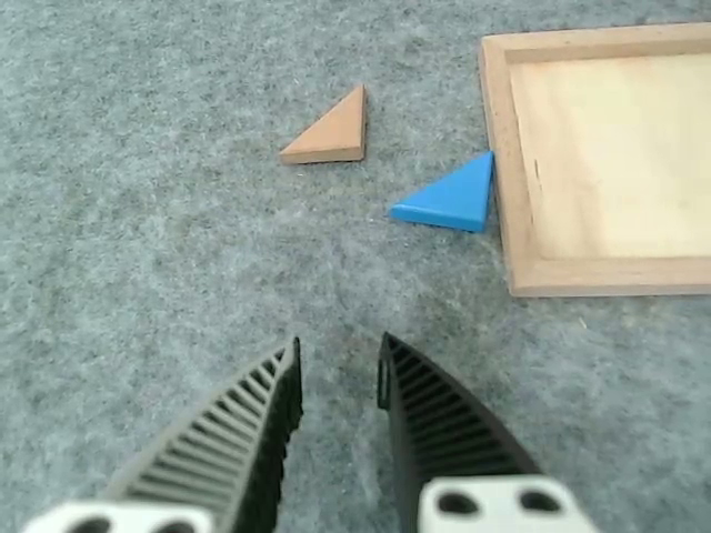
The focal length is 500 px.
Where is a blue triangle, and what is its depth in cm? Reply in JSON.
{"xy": [450, 199], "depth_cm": 18.7}
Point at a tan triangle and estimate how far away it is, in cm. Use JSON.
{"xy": [334, 133], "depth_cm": 20.4}
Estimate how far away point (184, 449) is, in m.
0.090
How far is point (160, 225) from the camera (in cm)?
20.4
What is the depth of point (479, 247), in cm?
18.7
